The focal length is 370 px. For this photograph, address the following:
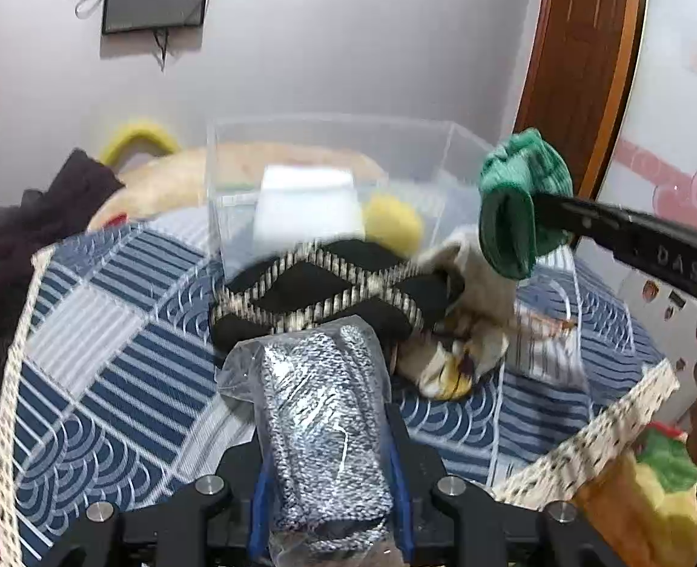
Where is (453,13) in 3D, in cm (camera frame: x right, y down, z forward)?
(57.0, -145.6, 155.0)

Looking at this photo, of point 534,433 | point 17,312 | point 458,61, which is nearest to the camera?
point 534,433

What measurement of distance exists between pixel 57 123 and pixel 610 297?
1721 millimetres

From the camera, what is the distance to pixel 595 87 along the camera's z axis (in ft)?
4.860

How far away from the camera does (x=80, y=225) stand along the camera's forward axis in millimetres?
591

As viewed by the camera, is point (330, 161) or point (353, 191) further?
point (330, 161)

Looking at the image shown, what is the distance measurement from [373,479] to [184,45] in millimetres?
1604

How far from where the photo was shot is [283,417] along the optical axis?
0.308 feet

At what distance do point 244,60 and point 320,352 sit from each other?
1.594 meters

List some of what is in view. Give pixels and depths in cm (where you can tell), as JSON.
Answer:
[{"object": "clear plastic bag", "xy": [326, 434]}, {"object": "clear plastic box", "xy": [332, 185]}, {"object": "blue patterned blanket", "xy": [120, 367], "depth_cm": 18.0}, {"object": "white sponge", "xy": [305, 206], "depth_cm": 21.5}, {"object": "green glove", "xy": [520, 203], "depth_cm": 15.0}, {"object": "cream cloth", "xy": [472, 318], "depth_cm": 22.7}]

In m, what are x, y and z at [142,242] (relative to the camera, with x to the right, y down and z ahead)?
(-0.164, -0.037, 0.264)

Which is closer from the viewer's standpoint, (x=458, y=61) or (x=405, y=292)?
(x=405, y=292)

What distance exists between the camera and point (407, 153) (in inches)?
15.01

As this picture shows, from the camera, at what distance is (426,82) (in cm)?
175.7

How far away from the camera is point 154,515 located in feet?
0.205

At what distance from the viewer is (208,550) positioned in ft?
0.177

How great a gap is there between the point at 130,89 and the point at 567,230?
156.7cm

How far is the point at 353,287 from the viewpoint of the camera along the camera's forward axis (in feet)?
0.585
